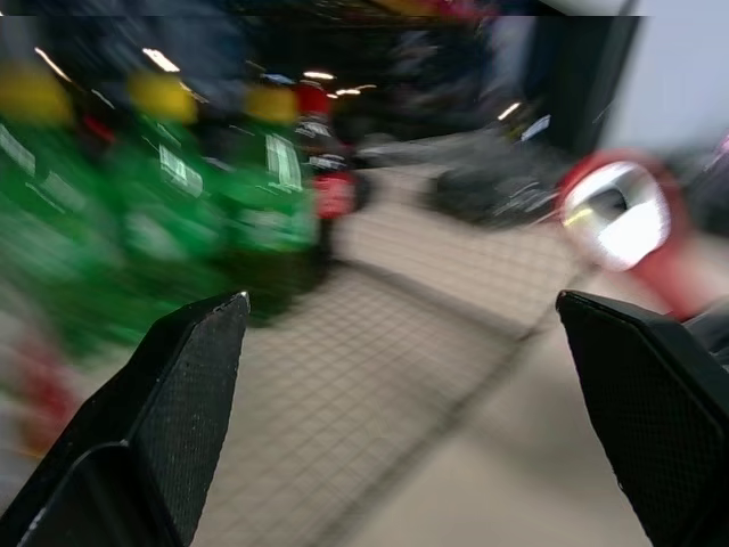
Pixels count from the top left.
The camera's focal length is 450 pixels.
<question>In the actual world, the spot at (422, 163) is how far from the spot at (103, 308) in centimetres?</question>
<answer>My estimate is 58.9 centimetres.</answer>
<question>Depth of the spot at (359, 268) from the viewer in centimetres?</question>
<answer>42.2 centimetres, roughly.</answer>
<question>please estimate depth for the spot at (111, 347)
(Unit: centimetres)</question>
<answer>It's about 25.3 centimetres away.</answer>
<question>Need depth of the spot at (306, 529) from the camera. (Unit: centimetres)</question>
<answer>Looks like 18.4 centimetres.</answer>
<question>At what distance from the camera does the spot at (637, 402) appear in centimetres?</question>
<answer>7.3 centimetres from the camera.</answer>
<question>Checking: how far is the spot at (103, 308) from my camera right now in centimetres?</question>
<answer>23.9 centimetres from the camera.</answer>
<question>Which of the spot at (465, 429) and the spot at (422, 163) is at the front, depth-wise?</question>
<answer>The spot at (465, 429) is the nearer one.</answer>
<question>Could you tell me how far apart the spot at (359, 268) and the spot at (465, 429) really are in centimetres?</question>
<answer>Best guess: 20.8 centimetres.</answer>
